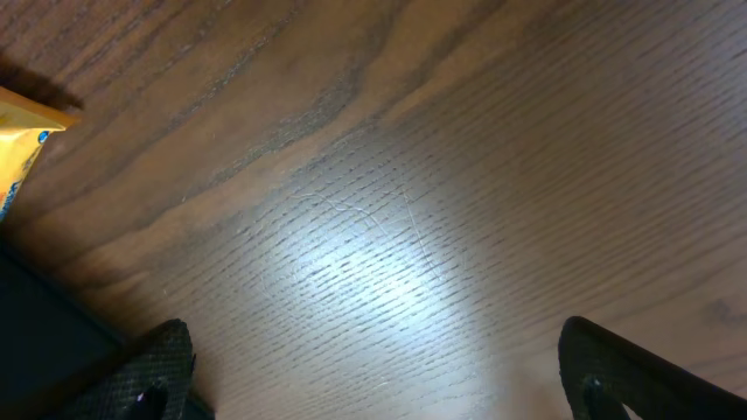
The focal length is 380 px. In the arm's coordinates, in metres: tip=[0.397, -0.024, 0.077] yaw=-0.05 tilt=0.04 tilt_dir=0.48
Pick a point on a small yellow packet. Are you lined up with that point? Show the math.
Small yellow packet: pixel (29, 120)
Going straight down, the gripper lands at: (364, 207)
Gap right in the image ≈ -0.125 m
Gap up in the image ≈ 0.044 m
Image right, in the arm's axes = (cos(yaw), sin(yaw)) = (cos(-0.05), sin(-0.05)) = (0.999, -0.050)
Image up, in the arm's axes = (-sin(yaw), cos(yaw)) = (0.050, 0.999)
Move = gap right * image right + gap up * image up = -0.125 * (0.999, -0.050) + 0.044 * (0.050, 0.999) = (-0.123, 0.050) m
Goal = tip + move = (0.397, -0.024) + (-0.123, 0.050) = (0.274, 0.026) m
Length of the move = sqrt((-0.123)^2 + 0.050^2) = 0.133 m
Lined up (within 0.02 m)? 0.133 >= 0.02, so no
